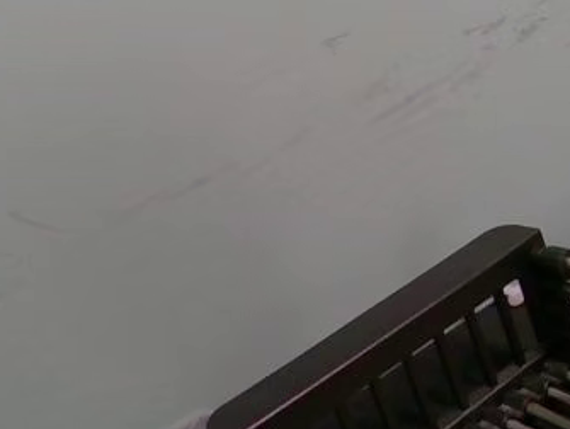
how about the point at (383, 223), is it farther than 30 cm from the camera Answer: yes
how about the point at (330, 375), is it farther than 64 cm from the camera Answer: no
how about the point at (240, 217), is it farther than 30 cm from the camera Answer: yes
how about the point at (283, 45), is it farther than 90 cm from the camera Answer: no
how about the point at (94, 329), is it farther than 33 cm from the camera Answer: yes
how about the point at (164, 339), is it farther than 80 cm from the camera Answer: no
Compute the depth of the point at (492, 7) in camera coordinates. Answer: approximately 54 cm
